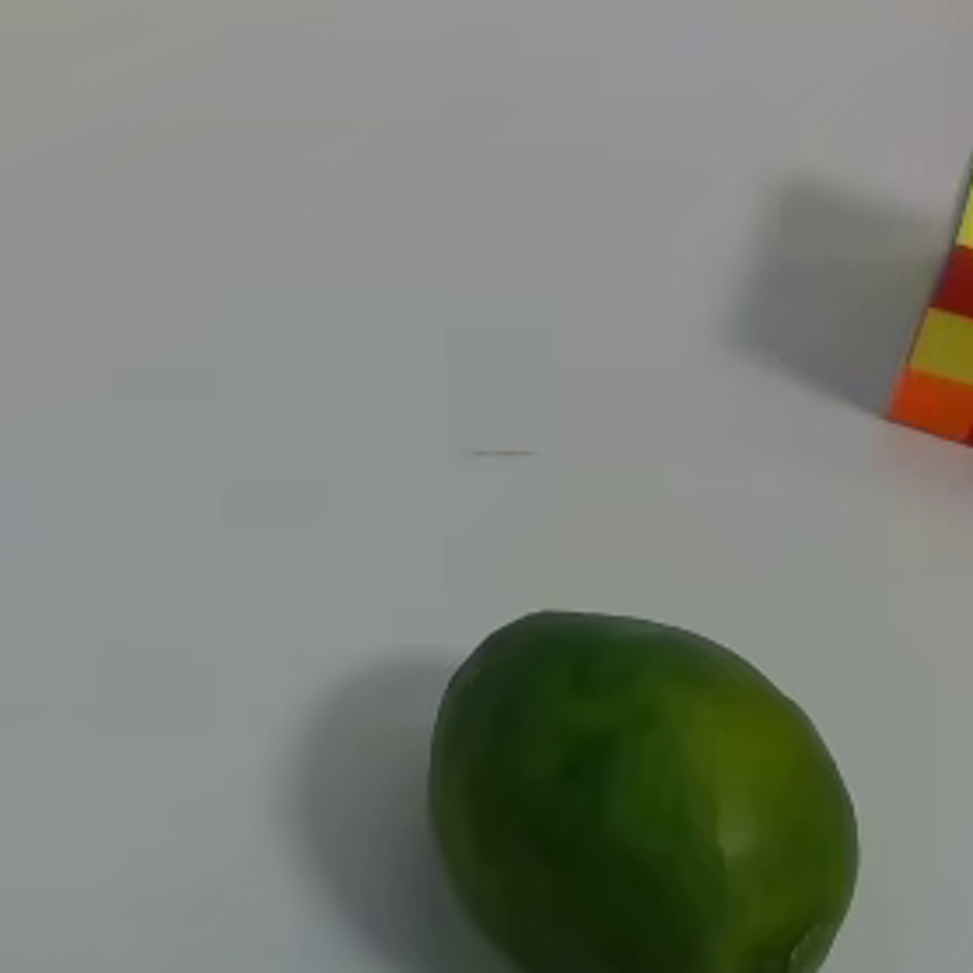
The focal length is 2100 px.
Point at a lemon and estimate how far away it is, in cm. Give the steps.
Pixel: (645, 817)
Edges: (432, 820), (855, 820)
Size in pixels = 855 - 432 = 423 px
Physical size ≈ 5.4 cm
Depth = focal length * physical size / size in pixels = 2100 * 5.4 / 423 = 26.8 cm
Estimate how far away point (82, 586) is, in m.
0.337
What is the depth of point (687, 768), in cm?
25.4
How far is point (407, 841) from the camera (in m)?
0.311
